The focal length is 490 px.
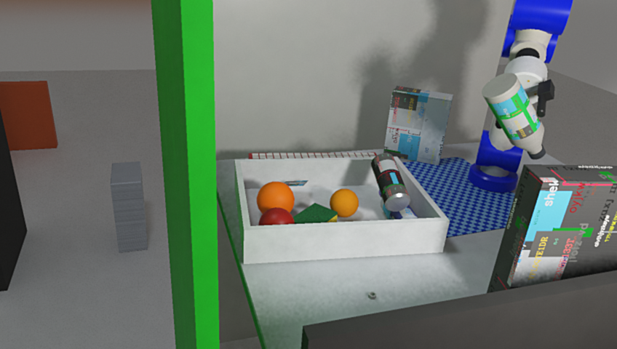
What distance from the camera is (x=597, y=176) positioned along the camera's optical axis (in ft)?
2.419

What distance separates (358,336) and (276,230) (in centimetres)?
42.2

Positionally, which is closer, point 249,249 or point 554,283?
point 554,283

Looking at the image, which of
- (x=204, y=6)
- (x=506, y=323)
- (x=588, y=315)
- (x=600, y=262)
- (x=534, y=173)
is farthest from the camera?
(x=600, y=262)

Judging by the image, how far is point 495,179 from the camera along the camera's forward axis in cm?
124.0

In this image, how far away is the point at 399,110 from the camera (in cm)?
135.1

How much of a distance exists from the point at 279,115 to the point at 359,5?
407mm

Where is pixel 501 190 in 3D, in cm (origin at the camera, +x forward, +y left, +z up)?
(124.6, -48.7, -3.9)

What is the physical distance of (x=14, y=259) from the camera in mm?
2214

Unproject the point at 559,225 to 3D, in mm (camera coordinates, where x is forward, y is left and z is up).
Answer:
(749, -380, -78)

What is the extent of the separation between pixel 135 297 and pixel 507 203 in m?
1.572

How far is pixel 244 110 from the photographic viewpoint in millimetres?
1507

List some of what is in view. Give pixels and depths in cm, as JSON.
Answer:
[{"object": "box", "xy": [417, 124], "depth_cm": 135.0}, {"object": "bottle", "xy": [515, 113], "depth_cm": 86.9}, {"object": "can", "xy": [390, 182], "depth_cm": 101.9}]

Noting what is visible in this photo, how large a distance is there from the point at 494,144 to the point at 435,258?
397 mm

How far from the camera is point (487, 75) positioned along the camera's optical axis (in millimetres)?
1721

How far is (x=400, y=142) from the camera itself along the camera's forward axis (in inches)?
54.58

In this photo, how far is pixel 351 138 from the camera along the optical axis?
1.666m
